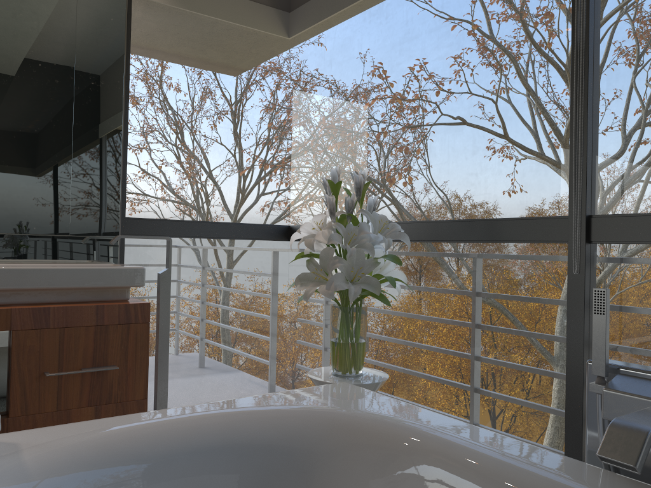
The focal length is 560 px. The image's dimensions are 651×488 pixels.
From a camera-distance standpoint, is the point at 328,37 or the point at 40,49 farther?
the point at 328,37

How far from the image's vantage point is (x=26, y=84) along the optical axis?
2.49m

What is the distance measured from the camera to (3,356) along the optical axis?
2.09m

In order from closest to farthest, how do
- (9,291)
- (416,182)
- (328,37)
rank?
(9,291) < (416,182) < (328,37)

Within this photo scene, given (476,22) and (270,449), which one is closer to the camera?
(270,449)

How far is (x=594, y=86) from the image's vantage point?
530 cm

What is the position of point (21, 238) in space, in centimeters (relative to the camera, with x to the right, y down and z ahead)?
(-134, 0, 249)

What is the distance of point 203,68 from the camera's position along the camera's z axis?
354 inches

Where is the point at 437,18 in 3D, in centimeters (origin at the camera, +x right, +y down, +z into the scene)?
(94, -185, 474)

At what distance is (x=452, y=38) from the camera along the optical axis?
458 cm

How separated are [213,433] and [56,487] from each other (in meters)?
0.39

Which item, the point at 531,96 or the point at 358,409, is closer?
the point at 358,409

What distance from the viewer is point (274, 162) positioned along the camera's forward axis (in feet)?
20.3

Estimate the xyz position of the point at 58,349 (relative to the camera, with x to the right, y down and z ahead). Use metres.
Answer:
(-1.02, 0.42, 2.15)

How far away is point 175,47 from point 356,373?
7522 millimetres

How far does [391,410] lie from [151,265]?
7.43 m

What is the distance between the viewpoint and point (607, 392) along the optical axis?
1169mm

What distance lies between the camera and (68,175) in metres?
2.59

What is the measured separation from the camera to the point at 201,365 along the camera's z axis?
28.2 feet

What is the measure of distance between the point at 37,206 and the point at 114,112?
578 millimetres

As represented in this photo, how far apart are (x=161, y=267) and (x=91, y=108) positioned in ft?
8.91

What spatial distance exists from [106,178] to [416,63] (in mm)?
3072

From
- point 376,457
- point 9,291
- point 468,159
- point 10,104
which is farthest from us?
point 468,159
